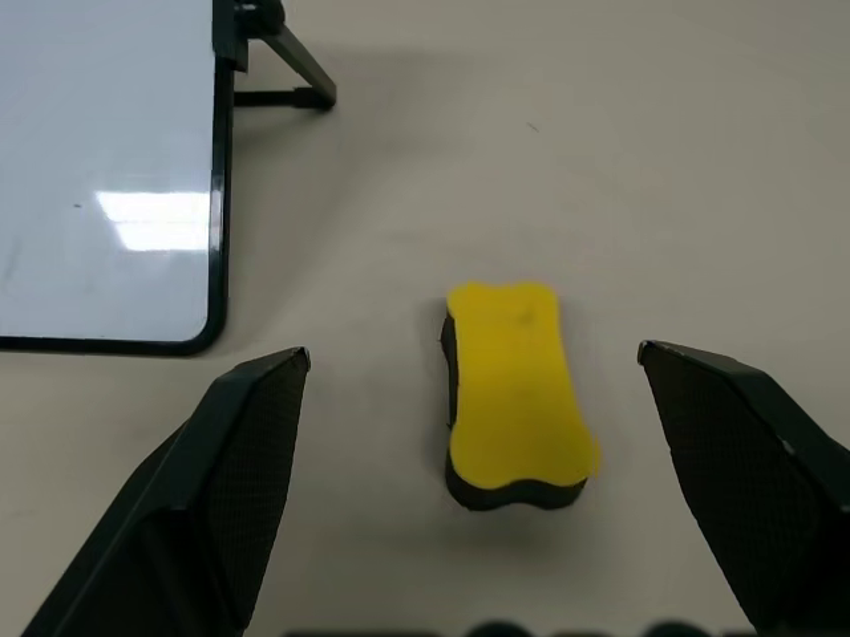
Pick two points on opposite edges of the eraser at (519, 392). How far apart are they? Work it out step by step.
Real size ≈ 6.7 cm
Edges: (516, 283), (523, 503)
Size in the image = √((523 − 516)² + (503 − 283)²) = 220 px
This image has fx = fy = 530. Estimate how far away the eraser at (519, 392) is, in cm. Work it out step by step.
Distance from the camera = focal length × real size / size in the image = 530 × 6.7 / 220 = 16.1 cm
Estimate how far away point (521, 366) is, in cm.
15.7
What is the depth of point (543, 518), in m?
0.154
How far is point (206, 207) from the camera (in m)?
0.176
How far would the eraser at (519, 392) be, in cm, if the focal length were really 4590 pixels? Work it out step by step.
Distance from the camera = focal length × real size / size in the image = 4590 × 6.7 / 220 = 139.8 cm
